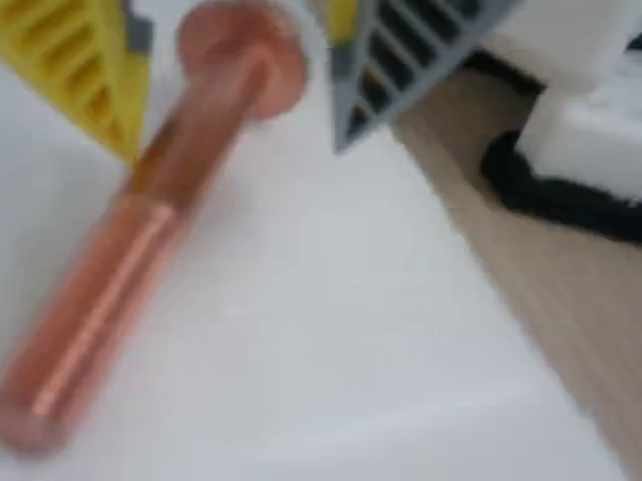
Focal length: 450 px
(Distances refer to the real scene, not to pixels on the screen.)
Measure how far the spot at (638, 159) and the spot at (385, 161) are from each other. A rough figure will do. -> roughly 7 centimetres
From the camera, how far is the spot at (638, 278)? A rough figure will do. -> roughly 15 centimetres
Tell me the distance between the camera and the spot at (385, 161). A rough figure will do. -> roughly 13 centimetres
